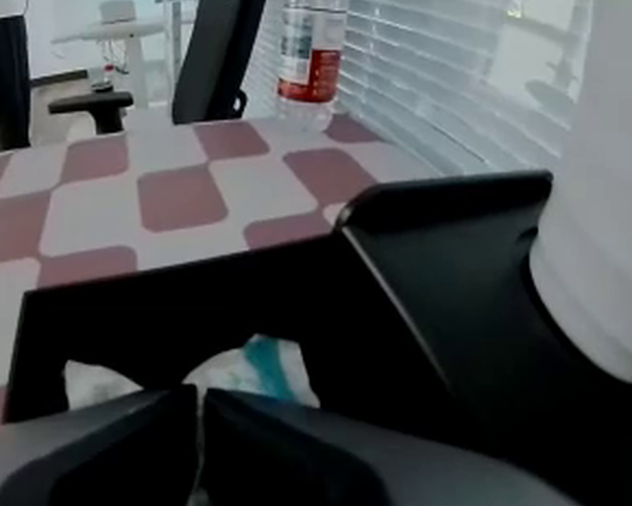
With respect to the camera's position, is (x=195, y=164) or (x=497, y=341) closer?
(x=497, y=341)

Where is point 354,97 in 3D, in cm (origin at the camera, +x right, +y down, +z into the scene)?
(6.8, -23.9, 49.5)

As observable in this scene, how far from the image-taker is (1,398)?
10.4cm

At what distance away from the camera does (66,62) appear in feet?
7.807

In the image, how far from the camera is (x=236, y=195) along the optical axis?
0.255 m

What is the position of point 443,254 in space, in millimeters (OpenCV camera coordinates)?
(51, 1, 134)

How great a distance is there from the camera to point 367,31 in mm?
423

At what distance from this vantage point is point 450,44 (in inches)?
12.74

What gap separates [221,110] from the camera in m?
0.410

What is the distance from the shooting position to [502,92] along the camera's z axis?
0.294 m

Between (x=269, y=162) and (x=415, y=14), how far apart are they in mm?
260

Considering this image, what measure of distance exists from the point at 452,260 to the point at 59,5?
3801 mm

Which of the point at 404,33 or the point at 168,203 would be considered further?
the point at 404,33

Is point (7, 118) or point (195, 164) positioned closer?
point (195, 164)

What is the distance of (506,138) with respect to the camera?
1.001 ft

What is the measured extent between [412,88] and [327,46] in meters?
0.144

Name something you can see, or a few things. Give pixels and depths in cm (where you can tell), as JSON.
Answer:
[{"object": "black box", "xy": [179, 310], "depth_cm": 12.3}, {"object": "white wrapper", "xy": [258, 369]}]

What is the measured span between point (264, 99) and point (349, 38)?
34.8 centimetres
